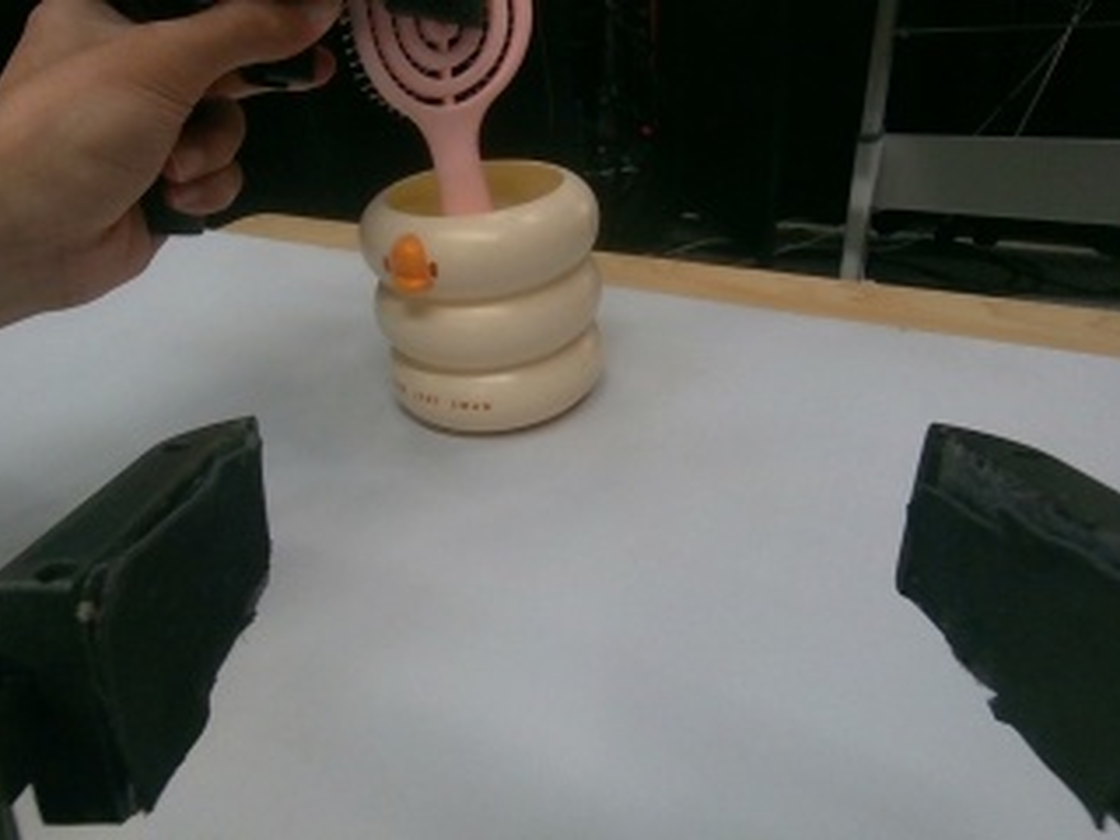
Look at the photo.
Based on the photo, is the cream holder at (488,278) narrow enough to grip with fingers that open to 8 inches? Yes.
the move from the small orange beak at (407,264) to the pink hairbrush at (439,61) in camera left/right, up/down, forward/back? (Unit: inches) 0.5 inches to the right, 3.0 inches up, 0.2 inches back.
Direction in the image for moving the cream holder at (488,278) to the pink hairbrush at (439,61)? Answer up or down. Up.
